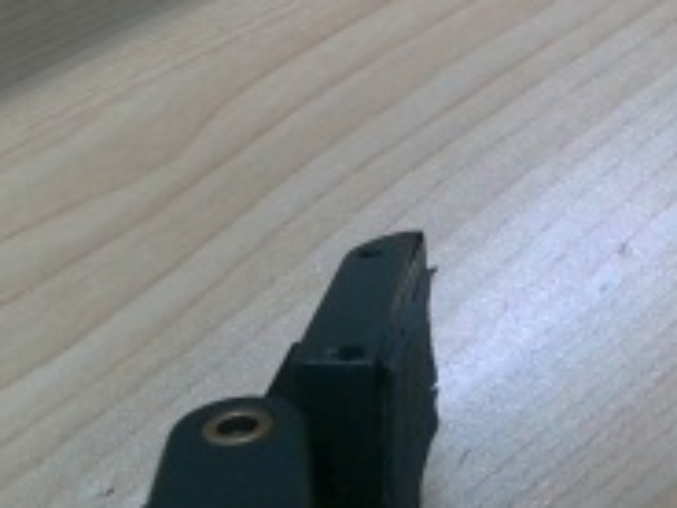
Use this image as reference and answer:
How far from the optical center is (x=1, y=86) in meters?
0.18

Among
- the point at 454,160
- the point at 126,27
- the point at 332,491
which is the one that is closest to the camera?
the point at 332,491

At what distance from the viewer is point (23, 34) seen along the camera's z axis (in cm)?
18.2

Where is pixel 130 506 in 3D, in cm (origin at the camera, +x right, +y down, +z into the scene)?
(-3.1, 3.9, 13.0)

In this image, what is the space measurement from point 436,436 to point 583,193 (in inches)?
2.22

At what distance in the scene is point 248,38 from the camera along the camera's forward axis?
17.7cm

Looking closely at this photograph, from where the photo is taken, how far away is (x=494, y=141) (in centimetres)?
15.9

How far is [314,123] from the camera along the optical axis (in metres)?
0.17

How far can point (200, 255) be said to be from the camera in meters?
0.15

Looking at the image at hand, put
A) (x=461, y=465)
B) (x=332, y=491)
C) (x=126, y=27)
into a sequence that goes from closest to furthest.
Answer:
(x=332, y=491)
(x=461, y=465)
(x=126, y=27)

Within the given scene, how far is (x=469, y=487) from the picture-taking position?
12.5cm

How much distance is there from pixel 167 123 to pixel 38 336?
48 millimetres

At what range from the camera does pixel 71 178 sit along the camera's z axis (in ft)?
0.54

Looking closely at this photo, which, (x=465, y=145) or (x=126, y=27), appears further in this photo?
(x=126, y=27)

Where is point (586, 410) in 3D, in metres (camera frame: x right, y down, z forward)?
(0.042, 0.026, 0.129)

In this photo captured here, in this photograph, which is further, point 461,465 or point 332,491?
point 461,465

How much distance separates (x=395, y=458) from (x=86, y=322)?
3.20 inches

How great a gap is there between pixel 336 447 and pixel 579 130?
0.10 metres

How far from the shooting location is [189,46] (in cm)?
17.8

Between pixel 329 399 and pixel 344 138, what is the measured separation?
0.09m

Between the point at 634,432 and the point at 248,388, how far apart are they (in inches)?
2.56

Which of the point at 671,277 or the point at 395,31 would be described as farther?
the point at 395,31

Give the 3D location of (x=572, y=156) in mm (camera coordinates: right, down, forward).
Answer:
(46, -20, 155)
